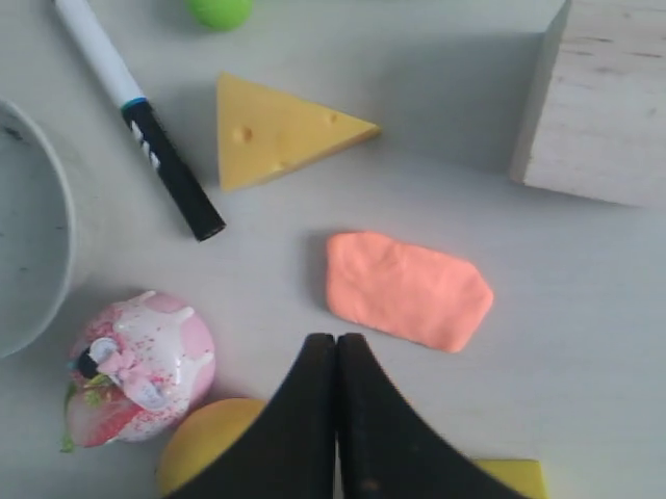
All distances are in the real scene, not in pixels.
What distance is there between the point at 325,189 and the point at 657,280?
0.146 meters

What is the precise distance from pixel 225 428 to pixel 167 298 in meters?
0.073

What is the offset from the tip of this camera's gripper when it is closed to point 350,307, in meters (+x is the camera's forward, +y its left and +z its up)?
(0.119, -0.007, -0.003)

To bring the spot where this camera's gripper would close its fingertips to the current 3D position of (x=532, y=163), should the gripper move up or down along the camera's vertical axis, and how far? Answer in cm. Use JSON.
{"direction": "up", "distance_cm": 5.4}

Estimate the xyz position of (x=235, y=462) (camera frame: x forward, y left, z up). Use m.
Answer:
(0.068, 0.013, -0.031)

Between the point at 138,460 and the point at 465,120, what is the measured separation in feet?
0.837

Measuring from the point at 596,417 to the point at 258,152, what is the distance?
0.612 ft

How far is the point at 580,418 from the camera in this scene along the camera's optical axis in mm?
228

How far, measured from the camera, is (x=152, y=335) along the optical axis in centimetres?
23.7

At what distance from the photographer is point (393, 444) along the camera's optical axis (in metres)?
0.074

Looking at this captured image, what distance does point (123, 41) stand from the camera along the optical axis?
0.264m

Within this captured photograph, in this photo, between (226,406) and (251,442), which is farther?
(226,406)

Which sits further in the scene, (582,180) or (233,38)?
(233,38)

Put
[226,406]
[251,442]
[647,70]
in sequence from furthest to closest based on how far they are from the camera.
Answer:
1. [226,406]
2. [647,70]
3. [251,442]

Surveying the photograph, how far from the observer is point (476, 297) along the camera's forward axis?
0.738 feet

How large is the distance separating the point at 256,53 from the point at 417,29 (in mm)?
76

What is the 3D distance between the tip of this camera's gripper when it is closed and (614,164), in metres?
0.107

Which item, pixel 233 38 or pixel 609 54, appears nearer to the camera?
pixel 609 54

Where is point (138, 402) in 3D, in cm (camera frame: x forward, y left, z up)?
(23.1, 8.6, -7.8)

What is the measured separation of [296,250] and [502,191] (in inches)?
3.93

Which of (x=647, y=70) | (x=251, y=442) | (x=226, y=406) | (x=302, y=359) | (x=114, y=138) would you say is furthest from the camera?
(x=114, y=138)

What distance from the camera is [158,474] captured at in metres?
0.235

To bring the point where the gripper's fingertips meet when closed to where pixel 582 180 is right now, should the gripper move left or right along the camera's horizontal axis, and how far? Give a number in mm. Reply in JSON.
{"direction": "right", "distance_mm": 76}

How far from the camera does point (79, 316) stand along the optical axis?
0.292 metres

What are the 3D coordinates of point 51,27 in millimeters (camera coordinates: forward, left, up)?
(274, 148, 107)

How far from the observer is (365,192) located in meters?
0.240

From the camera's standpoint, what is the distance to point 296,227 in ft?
0.825
